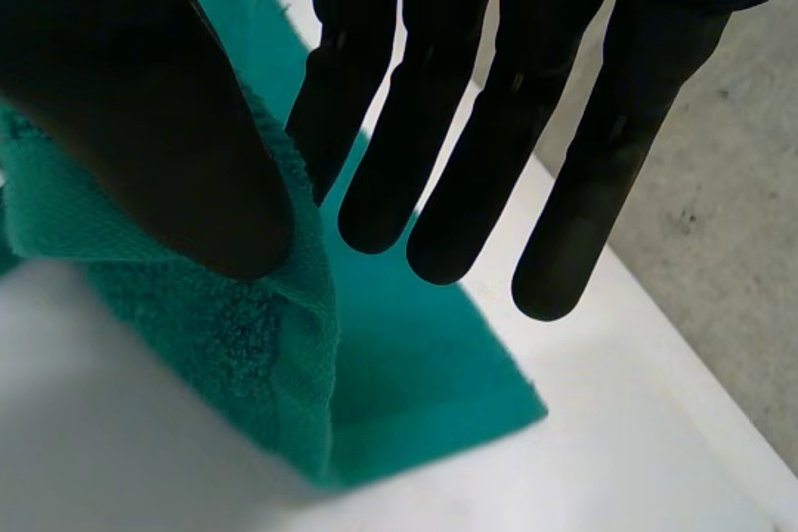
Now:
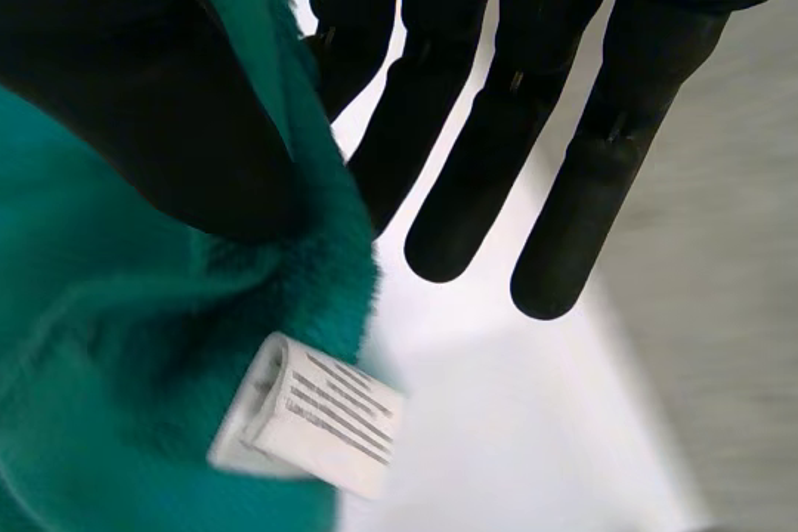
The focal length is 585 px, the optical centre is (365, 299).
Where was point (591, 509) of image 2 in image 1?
[750, 503]
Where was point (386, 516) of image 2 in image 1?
[586, 508]
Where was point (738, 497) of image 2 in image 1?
out of view
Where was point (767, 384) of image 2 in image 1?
out of view
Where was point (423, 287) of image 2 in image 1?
hidden
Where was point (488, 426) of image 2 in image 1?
[635, 420]
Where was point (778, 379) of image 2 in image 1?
out of view
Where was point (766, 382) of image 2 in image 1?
out of view
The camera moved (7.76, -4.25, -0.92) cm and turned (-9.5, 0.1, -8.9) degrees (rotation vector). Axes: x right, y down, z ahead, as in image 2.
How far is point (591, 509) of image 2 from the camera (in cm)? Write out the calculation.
In image 1: (750, 503)
Lens distortion: small
Corrected for the turn = (750, 503) rotated by (9.5, -0.1, 8.9) degrees = (702, 453)
Parallax in x = 702 - 591 = 111 px
Pixels from centre = 702 - 365 = 337 px
Depth = (focal length · move right - pixels from centre · move ahead) / parallax = (585 · 7.76 - 337 · (-0.92)) / 111 = (4539.6 - (-310.04)) / 111 = 4849.64 / 111 = 43.7 cm
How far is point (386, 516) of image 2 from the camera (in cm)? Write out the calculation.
In image 1: (586, 508)
Lens distortion: small
Corrected for the turn = (586, 508) rotated by (9.5, -0.1, 8.9) degrees = (548, 434)
Parallax in x = 548 - 386 = 162 px
Pixels from centre = 548 - 365 = 183 px
Depth = (focal length · move right - pixels from centre · move ahead) / parallax = (585 · 7.76 - 183 · (-0.92)) / 162 = (4539.6 - (-168.36)) / 162 = 4707.96 / 162 = 29.1 cm
